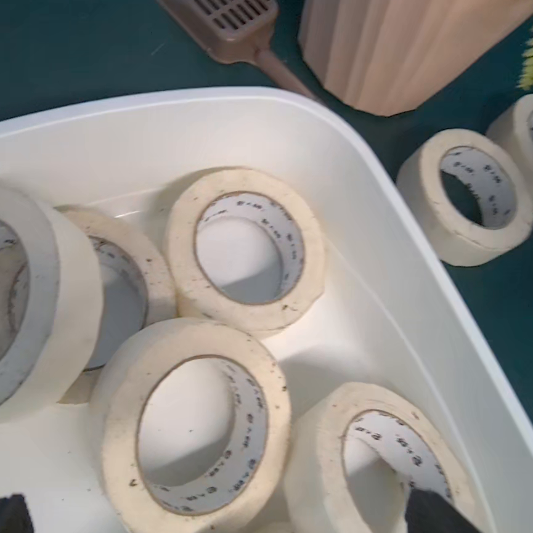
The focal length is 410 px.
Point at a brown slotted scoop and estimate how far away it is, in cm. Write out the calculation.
Position in the image: (216, 2)
Opposite edges: (222, 63), (278, 8)
Apparent size = √((278 − 222)² + (63 − 8)²) = 78 px
Actual size ≈ 7.3 cm
Depth = focal length × actual size ÷ apparent size = 410 × 7.3 ÷ 78 = 38.4 cm
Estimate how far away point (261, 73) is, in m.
0.382
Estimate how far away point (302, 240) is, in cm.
29.3
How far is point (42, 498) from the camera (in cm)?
23.8
